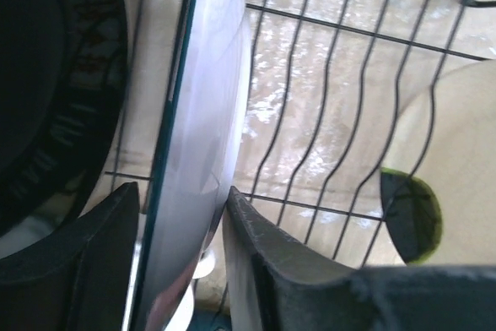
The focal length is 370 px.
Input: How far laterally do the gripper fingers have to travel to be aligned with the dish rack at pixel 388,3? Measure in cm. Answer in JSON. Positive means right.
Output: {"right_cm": 14.3}
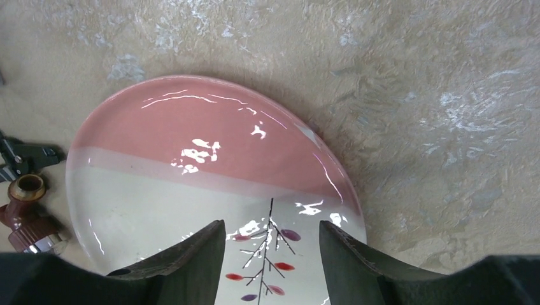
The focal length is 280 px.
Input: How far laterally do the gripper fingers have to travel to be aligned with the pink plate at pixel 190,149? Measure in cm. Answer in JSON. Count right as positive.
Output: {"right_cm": -5.0}
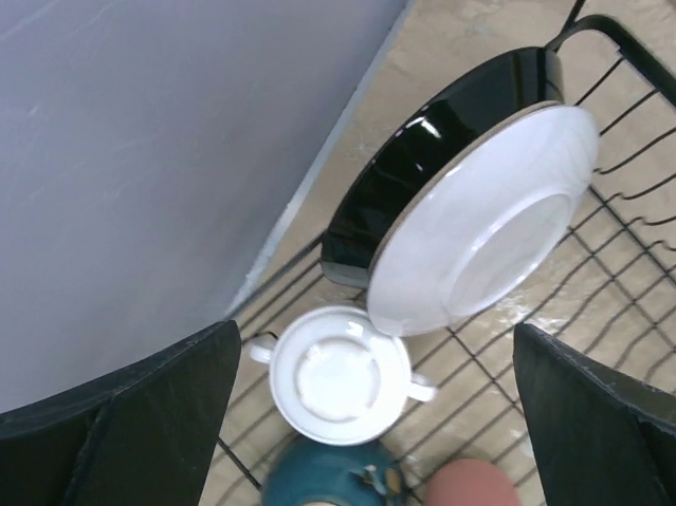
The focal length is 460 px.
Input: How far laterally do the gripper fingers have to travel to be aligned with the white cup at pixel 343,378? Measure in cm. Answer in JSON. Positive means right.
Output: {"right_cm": -3.2}
